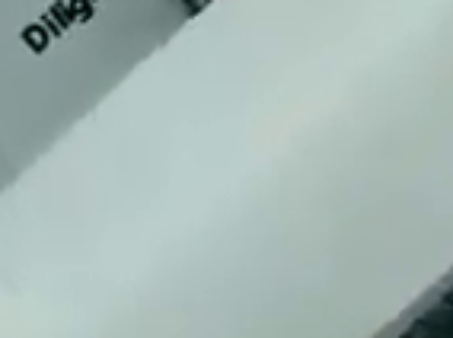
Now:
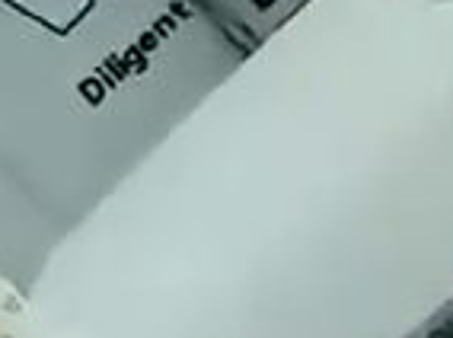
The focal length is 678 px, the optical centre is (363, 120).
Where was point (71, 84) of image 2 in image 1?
[15, 30]
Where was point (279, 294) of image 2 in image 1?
[241, 269]
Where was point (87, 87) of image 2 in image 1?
[31, 34]
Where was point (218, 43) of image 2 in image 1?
out of view
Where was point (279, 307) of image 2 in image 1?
[242, 282]
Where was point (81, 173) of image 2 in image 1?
[21, 121]
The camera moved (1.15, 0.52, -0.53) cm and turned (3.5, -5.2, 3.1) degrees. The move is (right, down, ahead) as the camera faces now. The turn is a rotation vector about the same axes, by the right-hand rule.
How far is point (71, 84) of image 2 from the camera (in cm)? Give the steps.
Match in image 1: (15, 30)
Lens distortion: too large to triangulate
Depth by eye ≈ 212.8 cm
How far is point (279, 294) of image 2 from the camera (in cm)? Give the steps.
Match in image 1: (241, 269)
Lens distortion: too large to triangulate
Depth by eye ≈ 23.2 cm
